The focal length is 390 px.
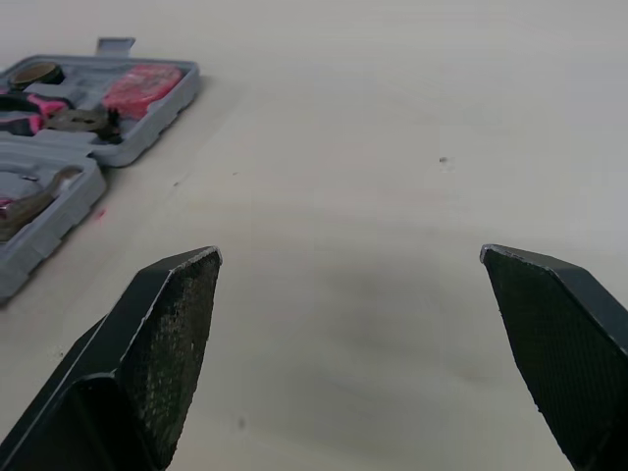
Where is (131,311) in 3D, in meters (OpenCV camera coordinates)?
(-0.030, 0.013, 0.063)

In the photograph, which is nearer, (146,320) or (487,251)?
(146,320)

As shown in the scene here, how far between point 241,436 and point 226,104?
0.242 meters

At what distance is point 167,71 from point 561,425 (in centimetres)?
33.3

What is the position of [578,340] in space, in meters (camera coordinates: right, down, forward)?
(0.045, 0.018, 0.065)

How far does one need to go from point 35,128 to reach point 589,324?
0.344 meters

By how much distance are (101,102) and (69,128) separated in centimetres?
3.4

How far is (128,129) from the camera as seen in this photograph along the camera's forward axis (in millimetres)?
280

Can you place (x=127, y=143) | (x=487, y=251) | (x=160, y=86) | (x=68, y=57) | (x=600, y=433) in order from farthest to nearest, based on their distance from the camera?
1. (x=68, y=57)
2. (x=160, y=86)
3. (x=127, y=143)
4. (x=487, y=251)
5. (x=600, y=433)

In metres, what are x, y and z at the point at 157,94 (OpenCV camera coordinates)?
(-0.116, -0.104, 0.284)

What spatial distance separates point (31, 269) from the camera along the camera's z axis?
0.659 feet

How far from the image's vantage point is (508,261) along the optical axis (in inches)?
3.46

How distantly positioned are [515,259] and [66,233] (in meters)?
0.230

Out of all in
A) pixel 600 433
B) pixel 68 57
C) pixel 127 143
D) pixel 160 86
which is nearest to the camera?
pixel 600 433

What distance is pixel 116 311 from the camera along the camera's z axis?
63 millimetres

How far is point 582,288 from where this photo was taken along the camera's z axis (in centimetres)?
6.8

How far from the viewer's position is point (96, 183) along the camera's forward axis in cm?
23.3

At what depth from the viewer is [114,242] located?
0.701ft

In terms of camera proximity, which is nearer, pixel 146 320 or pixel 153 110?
pixel 146 320

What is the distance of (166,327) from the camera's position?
0.068 m

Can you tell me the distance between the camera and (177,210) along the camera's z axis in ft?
0.735

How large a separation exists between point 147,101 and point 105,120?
32 millimetres

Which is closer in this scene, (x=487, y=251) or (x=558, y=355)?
(x=558, y=355)
